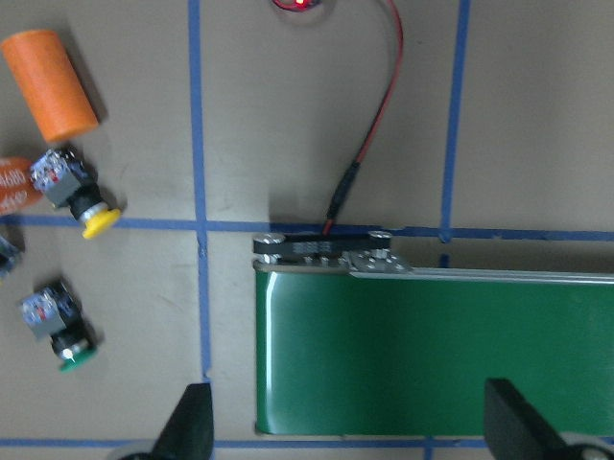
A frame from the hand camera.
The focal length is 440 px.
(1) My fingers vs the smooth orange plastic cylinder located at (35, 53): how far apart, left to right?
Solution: left: 0.24m
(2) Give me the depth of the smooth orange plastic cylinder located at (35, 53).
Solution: 0.36m
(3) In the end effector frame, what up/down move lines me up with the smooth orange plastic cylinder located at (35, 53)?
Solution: up: 0.18m
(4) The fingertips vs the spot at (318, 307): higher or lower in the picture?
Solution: lower
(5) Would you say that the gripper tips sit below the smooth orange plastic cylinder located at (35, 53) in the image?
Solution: yes
